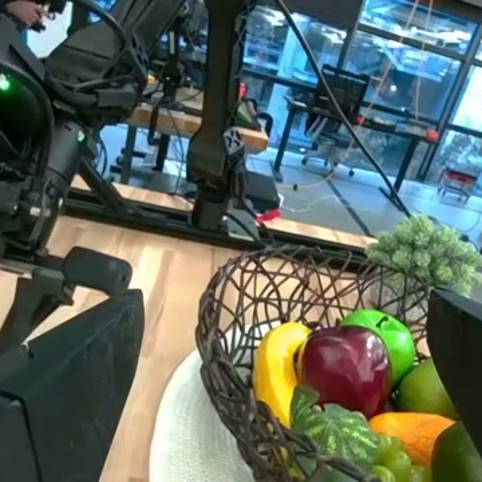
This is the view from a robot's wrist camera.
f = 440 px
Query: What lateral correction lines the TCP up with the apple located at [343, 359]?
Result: Right 0.060 meters
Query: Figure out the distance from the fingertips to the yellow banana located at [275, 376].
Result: 0.273 meters
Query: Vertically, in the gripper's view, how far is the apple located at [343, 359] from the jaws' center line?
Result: Down 0.153 meters
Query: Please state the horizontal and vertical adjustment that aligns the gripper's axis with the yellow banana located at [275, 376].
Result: Right 0.008 meters, down 0.181 meters
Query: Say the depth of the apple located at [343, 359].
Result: 0.341 meters
